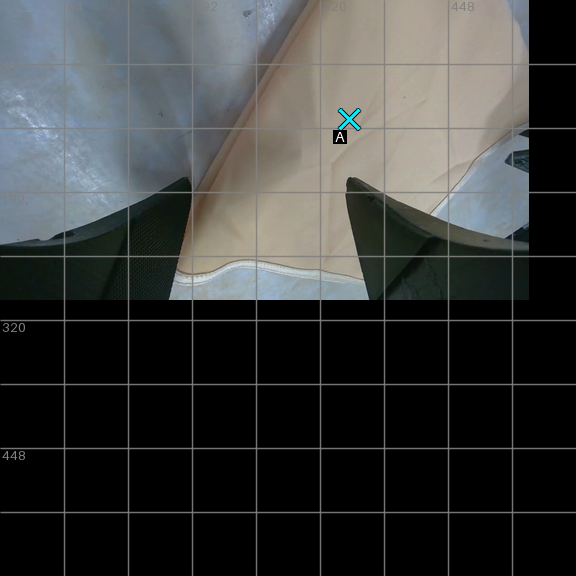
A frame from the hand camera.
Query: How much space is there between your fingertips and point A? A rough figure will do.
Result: 7 centimetres
